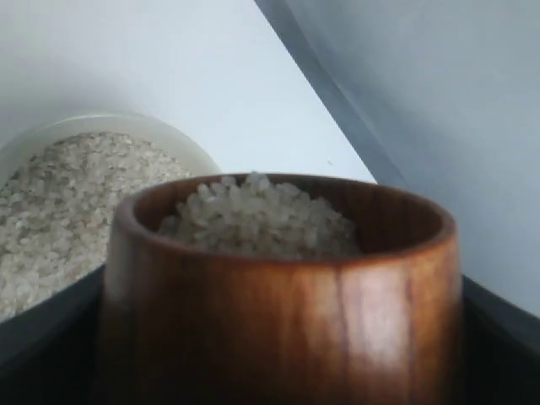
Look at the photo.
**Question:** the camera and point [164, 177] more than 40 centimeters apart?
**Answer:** no

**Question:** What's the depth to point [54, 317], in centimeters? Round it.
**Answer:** That's 8 centimeters.

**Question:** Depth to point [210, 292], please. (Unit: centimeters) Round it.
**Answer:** The camera is 6 centimeters from point [210, 292].

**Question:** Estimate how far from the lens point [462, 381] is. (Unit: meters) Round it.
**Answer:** Looks like 0.08 meters.

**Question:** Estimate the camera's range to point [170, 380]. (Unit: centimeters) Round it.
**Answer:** 7 centimeters from the camera.

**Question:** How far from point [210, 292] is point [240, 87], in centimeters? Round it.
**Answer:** 29 centimeters or so.

